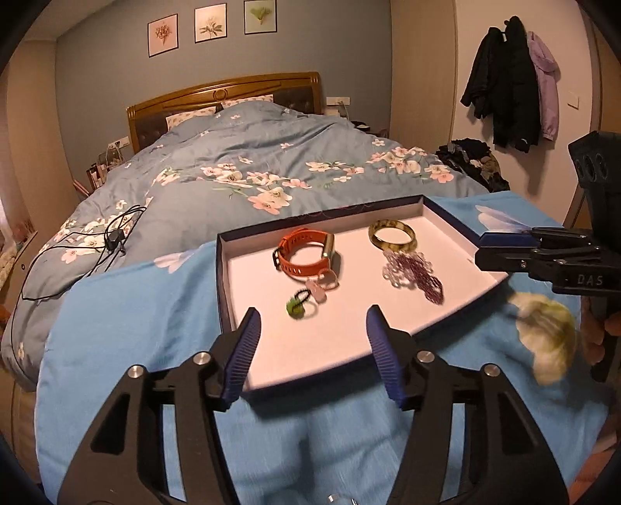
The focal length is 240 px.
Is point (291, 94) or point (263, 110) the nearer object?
point (263, 110)

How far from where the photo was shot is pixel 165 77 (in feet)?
4.59

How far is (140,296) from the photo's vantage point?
0.22 m

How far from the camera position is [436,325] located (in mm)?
166

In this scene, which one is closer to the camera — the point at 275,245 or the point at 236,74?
the point at 275,245

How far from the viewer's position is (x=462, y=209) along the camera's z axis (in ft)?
1.16

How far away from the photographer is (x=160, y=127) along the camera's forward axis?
1.57 m

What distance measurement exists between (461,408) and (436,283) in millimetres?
130

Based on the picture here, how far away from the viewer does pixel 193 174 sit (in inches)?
23.41

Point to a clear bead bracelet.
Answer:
[394,267]

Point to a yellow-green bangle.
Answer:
(392,235)

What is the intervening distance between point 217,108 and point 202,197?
5.487 ft

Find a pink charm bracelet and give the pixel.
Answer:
(324, 283)

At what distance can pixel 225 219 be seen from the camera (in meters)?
0.45

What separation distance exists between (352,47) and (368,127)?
0.91 m

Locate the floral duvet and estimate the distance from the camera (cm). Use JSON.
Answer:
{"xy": [252, 163], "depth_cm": 82.7}

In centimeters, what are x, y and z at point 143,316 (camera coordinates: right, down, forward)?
(-17.5, 6.9, 19.4)

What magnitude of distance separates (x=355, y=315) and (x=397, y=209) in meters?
0.19

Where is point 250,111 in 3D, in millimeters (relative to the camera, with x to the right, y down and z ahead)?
(-453, -1008, 1491)

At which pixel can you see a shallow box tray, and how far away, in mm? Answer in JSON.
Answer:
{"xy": [446, 217], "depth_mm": 298}

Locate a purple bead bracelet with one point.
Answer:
(427, 280)

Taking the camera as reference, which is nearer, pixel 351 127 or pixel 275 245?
pixel 275 245

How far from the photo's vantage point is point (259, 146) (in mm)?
1001
